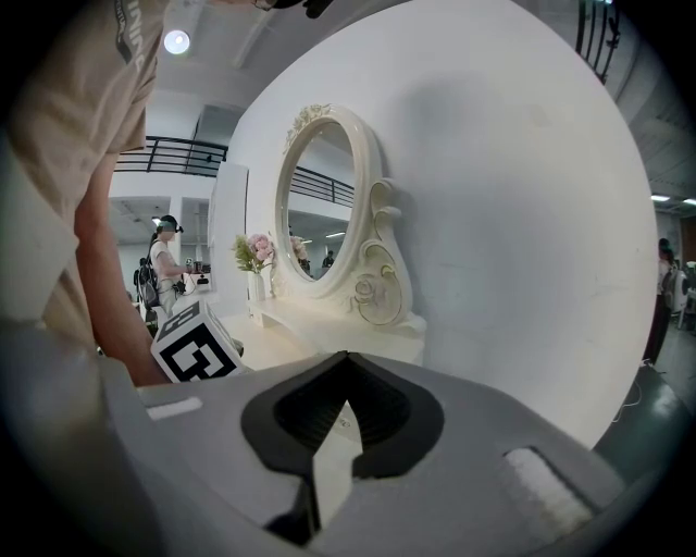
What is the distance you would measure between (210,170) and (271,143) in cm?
351.5

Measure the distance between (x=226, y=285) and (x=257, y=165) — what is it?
0.982 m

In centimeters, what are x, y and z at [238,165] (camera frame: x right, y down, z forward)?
(-95.4, -95.5, 113.3)

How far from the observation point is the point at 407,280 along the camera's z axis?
1.021 ft

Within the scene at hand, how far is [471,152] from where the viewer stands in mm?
227

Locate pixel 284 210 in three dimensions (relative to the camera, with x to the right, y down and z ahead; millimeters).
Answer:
(-284, -288, 687)

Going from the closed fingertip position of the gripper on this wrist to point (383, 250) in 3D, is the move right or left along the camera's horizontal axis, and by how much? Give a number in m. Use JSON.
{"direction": "right", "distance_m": 0.079}

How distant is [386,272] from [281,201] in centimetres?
60.5

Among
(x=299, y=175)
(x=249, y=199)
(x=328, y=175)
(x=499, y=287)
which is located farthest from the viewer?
(x=249, y=199)

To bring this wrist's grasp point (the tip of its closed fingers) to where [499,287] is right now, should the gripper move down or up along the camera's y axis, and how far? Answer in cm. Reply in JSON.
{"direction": "up", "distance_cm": 2.9}

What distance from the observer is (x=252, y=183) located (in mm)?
1085

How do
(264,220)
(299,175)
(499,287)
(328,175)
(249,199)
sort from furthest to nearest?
(249,199)
(264,220)
(299,175)
(328,175)
(499,287)

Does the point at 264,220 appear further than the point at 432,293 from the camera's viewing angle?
Yes

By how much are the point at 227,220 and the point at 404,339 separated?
1481mm

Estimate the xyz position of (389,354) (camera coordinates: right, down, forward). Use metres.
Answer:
(0.077, 0.145, 0.278)

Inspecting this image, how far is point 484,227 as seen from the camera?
9.45 inches

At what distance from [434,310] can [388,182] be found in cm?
28.1

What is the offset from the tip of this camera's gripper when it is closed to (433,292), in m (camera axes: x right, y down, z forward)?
(0.185, -0.017, 0.211)

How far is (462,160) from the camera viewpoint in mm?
241

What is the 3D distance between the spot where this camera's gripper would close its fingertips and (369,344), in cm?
23.0

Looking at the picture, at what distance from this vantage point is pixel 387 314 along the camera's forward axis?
0.332 m

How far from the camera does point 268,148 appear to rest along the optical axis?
33.82 inches

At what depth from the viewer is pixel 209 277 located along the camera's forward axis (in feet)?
6.558

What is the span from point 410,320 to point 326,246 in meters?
0.338

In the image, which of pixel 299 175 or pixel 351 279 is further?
pixel 299 175

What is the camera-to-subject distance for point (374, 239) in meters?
0.338

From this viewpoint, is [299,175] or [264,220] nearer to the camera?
[299,175]
